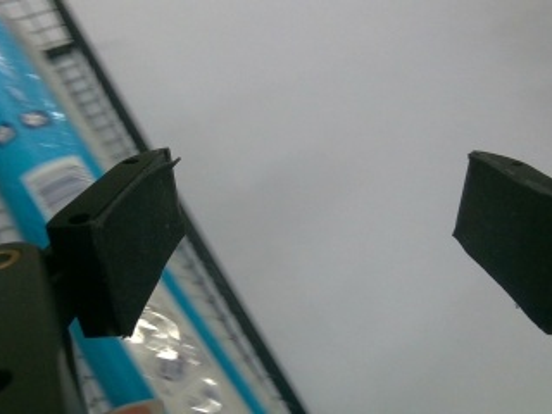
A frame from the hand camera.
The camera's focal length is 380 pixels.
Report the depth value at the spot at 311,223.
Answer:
9.8 inches
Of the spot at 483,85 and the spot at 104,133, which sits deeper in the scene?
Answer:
the spot at 483,85
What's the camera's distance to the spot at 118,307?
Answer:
3.1 inches
